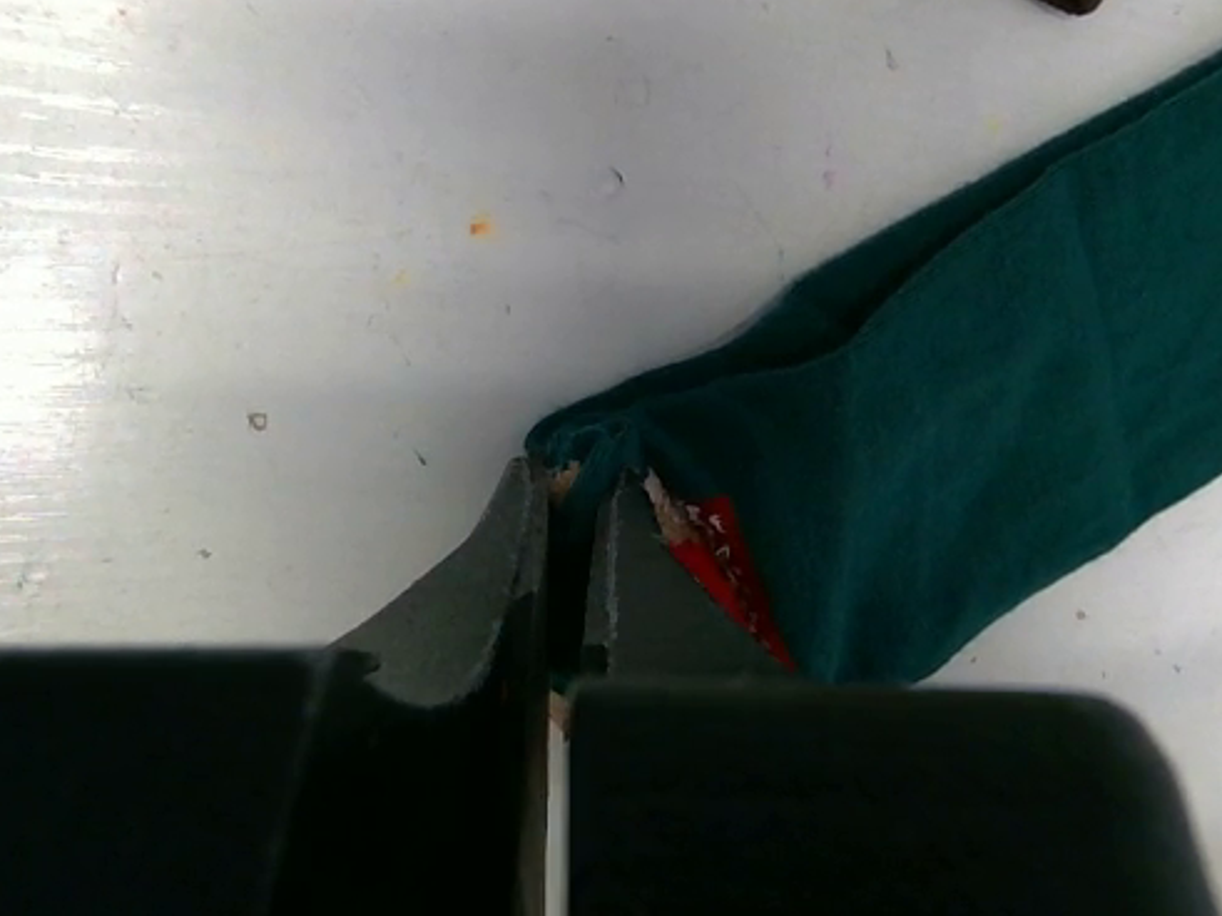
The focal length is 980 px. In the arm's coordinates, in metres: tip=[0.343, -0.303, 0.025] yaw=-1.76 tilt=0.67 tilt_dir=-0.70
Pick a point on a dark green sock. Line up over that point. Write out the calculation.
Dark green sock: at (969, 401)
Spot straight below the gripper: (563, 454)
Error right in the picture ≈ 0.072 m
Error up in the picture ≈ 0.005 m
Picture right, in the arm's axes = (cos(yaw), sin(yaw)) = (cos(-1.76), sin(-1.76)) = (-0.188, -0.982)
Picture up, in the arm's axes = (-sin(yaw), cos(yaw)) = (0.982, -0.188)
Move = error right × picture right + error up × picture up = 0.072 × (-0.188, -0.982) + 0.005 × (0.982, -0.188) = (-0.009, -0.072) m
Goal = tip + move = (0.343, -0.303) + (-0.009, -0.072) = (0.334, -0.375) m
Distance to move = √((-0.009)² + (-0.072)²) = 0.073 m
Lined up already (within 0.02 m)? 0.073 ≥ 0.02, so no
